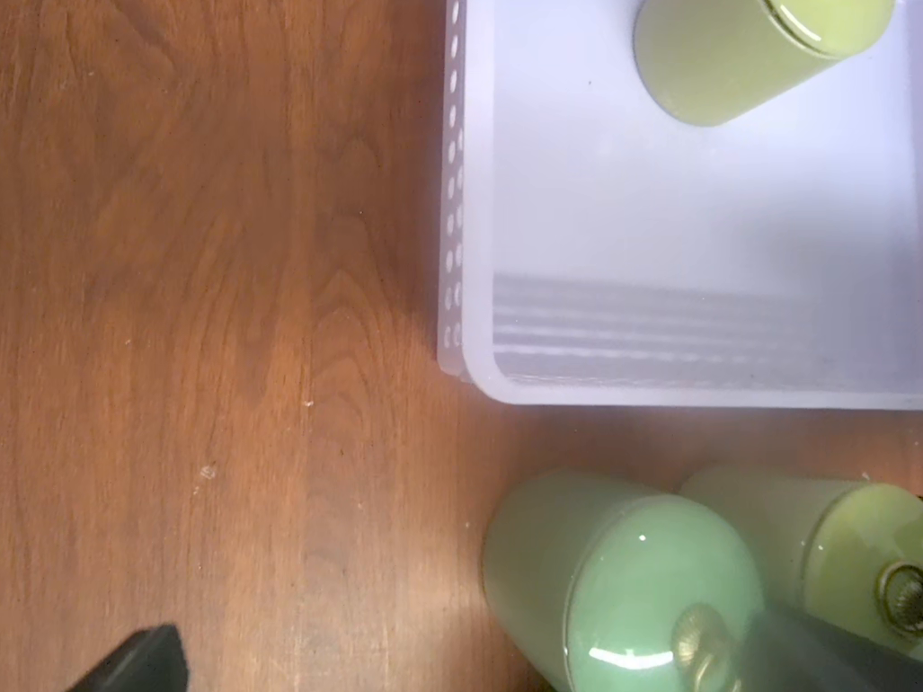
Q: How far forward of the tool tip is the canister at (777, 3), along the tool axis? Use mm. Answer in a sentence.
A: The forward distance from the fingertips along the gripper's pointing direction to the canister at (777, 3) is 207 mm.
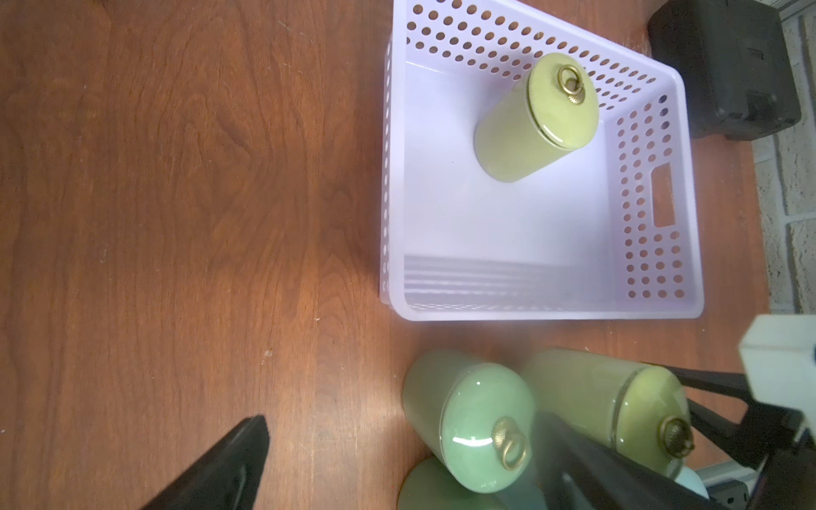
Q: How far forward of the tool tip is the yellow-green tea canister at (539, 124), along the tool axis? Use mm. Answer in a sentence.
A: The forward distance from the fingertips along the gripper's pointing direction to the yellow-green tea canister at (539, 124) is 202 mm.
